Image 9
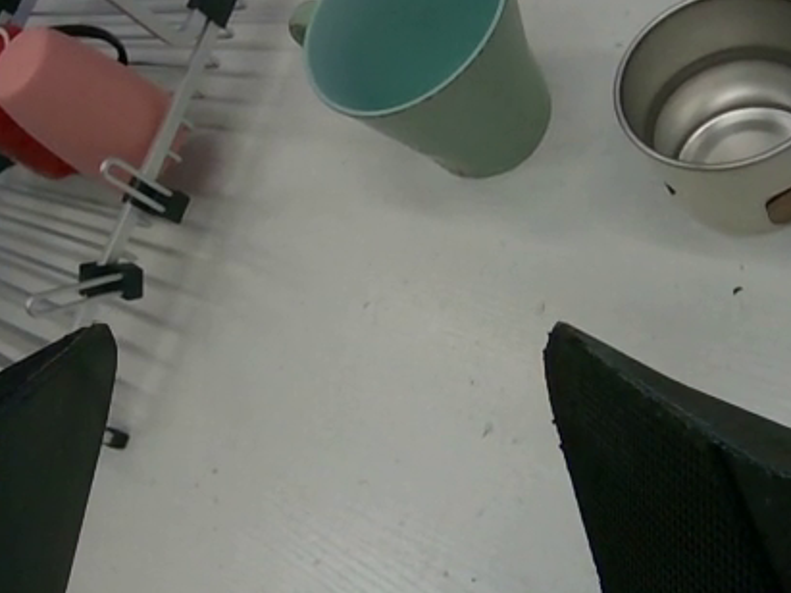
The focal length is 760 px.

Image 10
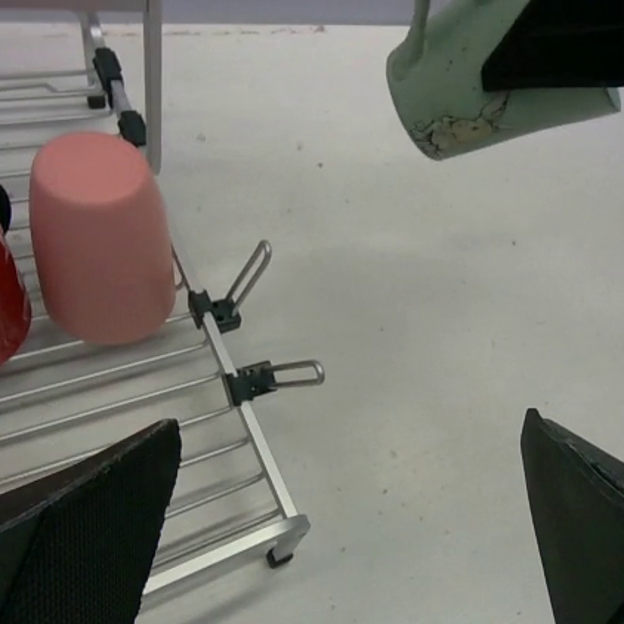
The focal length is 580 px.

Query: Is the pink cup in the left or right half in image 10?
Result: left
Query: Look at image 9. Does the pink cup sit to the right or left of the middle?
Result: left
